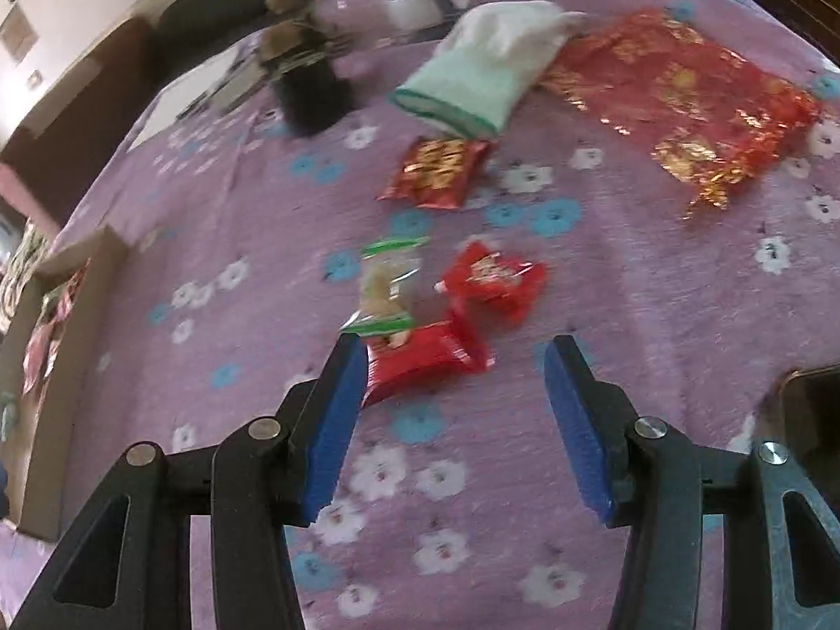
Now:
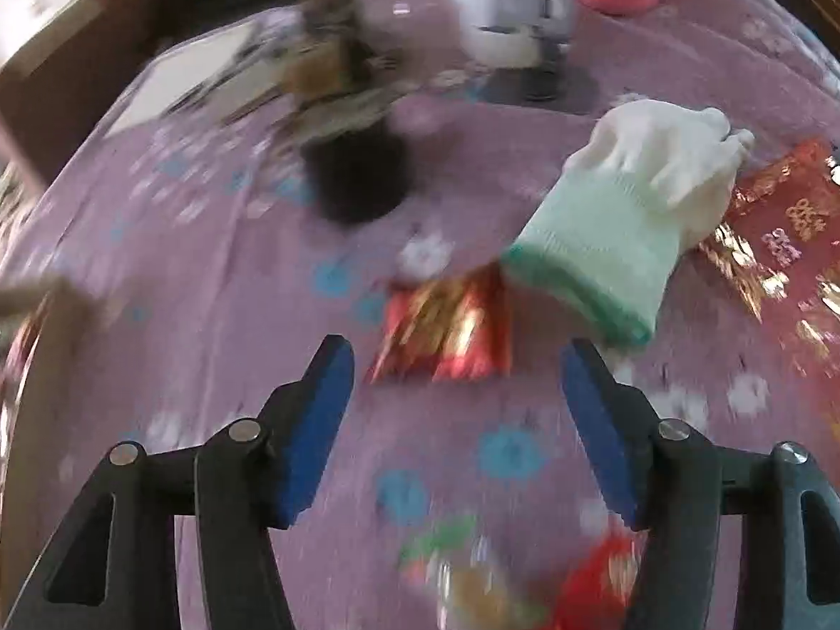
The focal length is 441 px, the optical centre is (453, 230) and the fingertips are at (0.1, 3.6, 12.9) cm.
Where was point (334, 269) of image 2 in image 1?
[302, 159]
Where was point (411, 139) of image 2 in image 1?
[354, 80]
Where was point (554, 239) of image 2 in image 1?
[419, 83]
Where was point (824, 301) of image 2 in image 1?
[653, 96]
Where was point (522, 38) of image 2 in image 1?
out of view
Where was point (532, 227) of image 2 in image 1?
[407, 83]
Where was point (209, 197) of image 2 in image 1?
[218, 154]
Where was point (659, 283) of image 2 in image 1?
[498, 99]
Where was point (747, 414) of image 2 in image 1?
[585, 168]
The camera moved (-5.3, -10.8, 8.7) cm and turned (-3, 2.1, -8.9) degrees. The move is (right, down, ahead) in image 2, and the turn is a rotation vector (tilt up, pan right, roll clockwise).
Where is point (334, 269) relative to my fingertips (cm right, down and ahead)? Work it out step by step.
In image 1: (302, 159)
Lens distortion: small
Corrected for the turn = (302, 159) rotated by (3, -2.1, 8.9) degrees = (297, 110)
Disparity in y = 110 − 269 = -159 px
Pixels from centre = 110 − 230 = -120 px
Depth = (focal length × move down − pixels from centre × move ahead) / disparity = (441 × (-10.8) − (-120) × 8.7) / (-159) = (-4762.8 − (-1044)) / (-159) = -3718.8 / (-159) = 23.4 cm
Right of the camera ≈ -6.5 cm
Down from the camera ≈ 2.1 cm
Offset = (right, down, depth) − fingertips = (-6.5, 2.1, 23.4) − (0.1, 3.6, 12.9) = (-6.6, -1.5, 10.5) cm
Would the fingertips close on that exact spot? no
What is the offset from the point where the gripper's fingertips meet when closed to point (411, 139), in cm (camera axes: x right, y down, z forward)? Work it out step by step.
In image 1: (354, 80)
Lens distortion: too large to triangulate
Depth by eye ≈ 27.2 cm
Right of the camera = (x − centre x) × depth / focal length = (411 − 453) × 27.2 / 441 = -2.6 cm
Down from the camera = (y − centre y) × depth / focal length = (139 − 230) × 27.2 / 441 = -5.6 cm
Offset = (right, down, depth) − fingertips = (-2.6, -5.6, 27.2) − (0.1, 3.6, 12.9) = (-2.7, -9.2, 14.3) cm
Would the fingertips close on that exact spot? no
